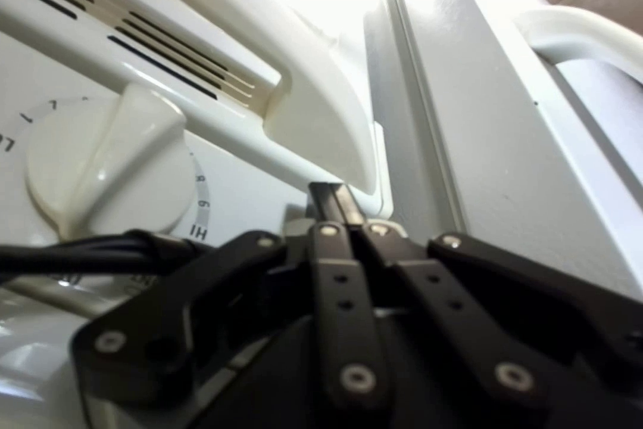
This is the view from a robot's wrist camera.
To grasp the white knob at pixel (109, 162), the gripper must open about 0.051 m.
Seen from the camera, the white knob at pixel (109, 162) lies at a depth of 0.131 m.
